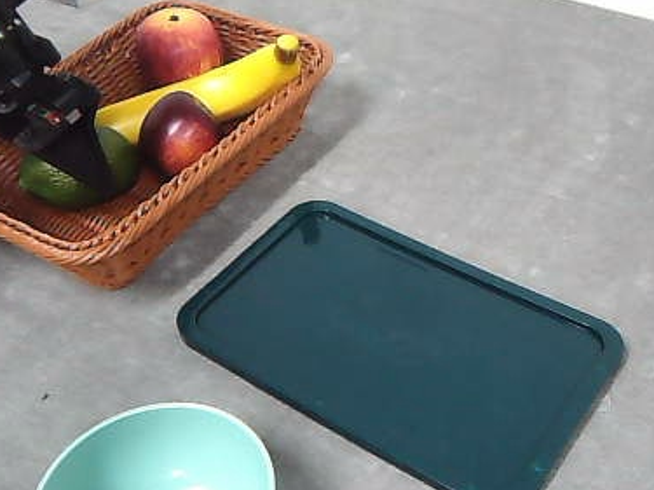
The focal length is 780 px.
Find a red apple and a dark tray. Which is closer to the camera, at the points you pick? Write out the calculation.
Red apple: at (177, 37), depth ≈ 65.6 cm
Dark tray: at (447, 368), depth ≈ 50.1 cm
Comparison: 50.1 < 65.6
Closer to the camera: dark tray
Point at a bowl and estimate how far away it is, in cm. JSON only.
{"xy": [177, 473], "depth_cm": 44.3}
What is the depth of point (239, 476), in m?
0.427
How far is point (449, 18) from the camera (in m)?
0.782
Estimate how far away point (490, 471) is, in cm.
45.2
